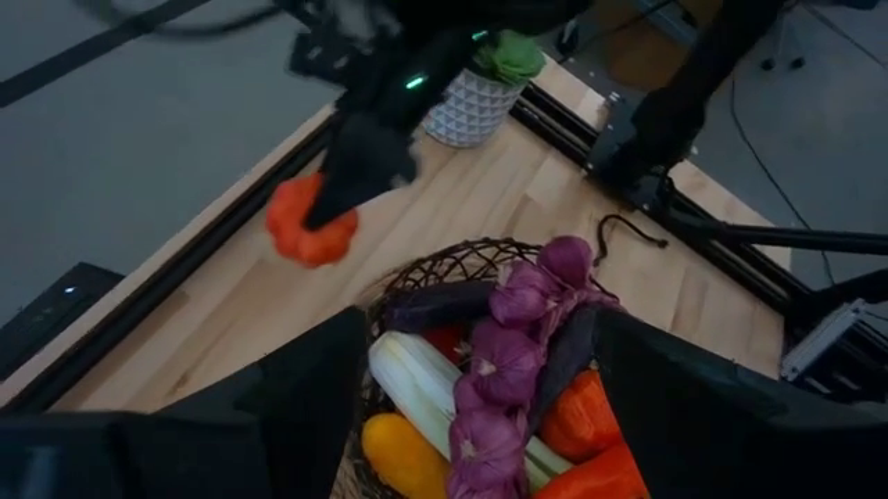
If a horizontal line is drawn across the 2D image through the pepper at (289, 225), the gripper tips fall below it.
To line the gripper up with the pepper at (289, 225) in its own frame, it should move 13 cm to the left and 4 cm down.
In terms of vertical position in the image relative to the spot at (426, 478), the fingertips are further up.
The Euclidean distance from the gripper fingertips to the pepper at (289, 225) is 28 cm.
